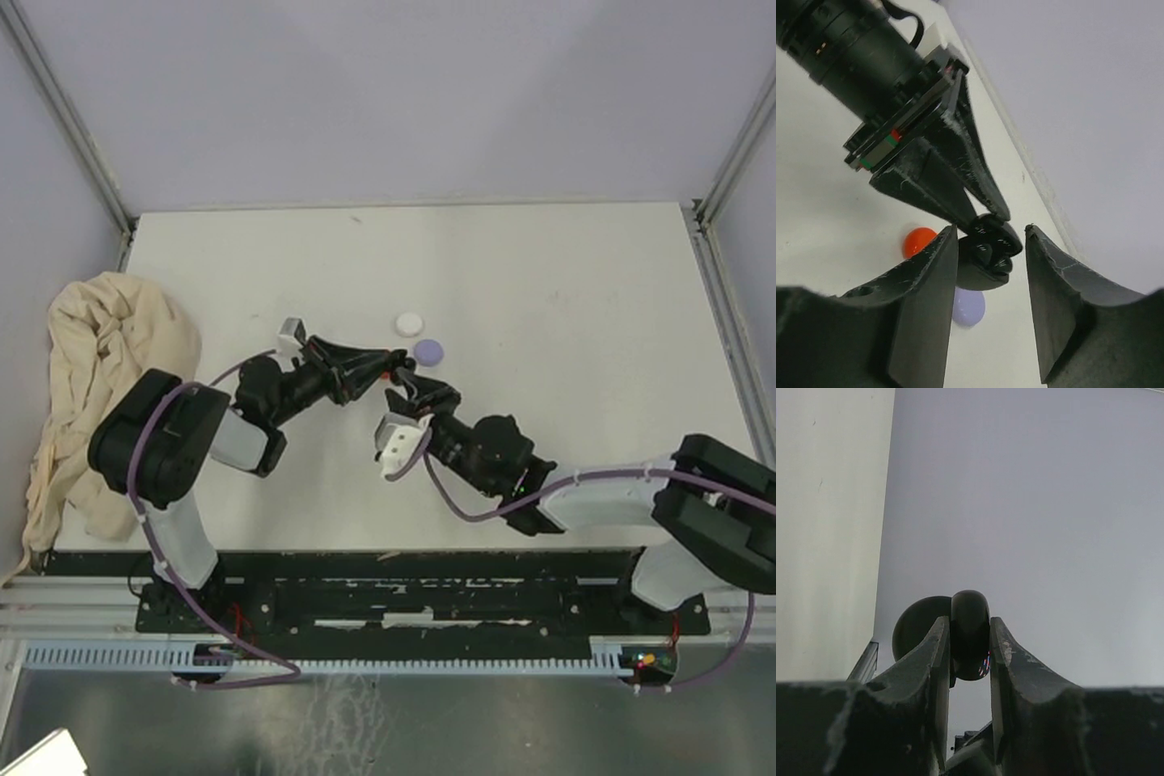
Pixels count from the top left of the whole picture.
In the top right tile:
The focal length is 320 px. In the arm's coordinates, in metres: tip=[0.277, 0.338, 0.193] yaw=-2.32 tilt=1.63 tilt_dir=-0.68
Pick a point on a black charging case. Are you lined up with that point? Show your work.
Black charging case: pixel (989, 257)
Where the gripper would land if lowered vertically: (811, 329)
Gap right in the picture ≈ 0.038 m
Gap up in the picture ≈ 0.019 m
Picture right, in the arm's axes = (cos(yaw), sin(yaw)) = (cos(-2.32), sin(-2.32)) = (-0.681, -0.732)
Picture up, in the arm's axes = (-sin(yaw), cos(yaw)) = (0.732, -0.681)
Move = gap right · picture right + gap up · picture up = 0.038 · (-0.681, -0.732) + 0.019 · (0.732, -0.681) = (-0.012, -0.041) m
Goal = tip + move = (0.277, 0.338) + (-0.012, -0.041) = (0.265, 0.297) m
Length of the move = √((-0.012)² + (-0.041)²) = 0.043 m
Lined up (within 0.02 m)? 0.043 ≥ 0.02, so no
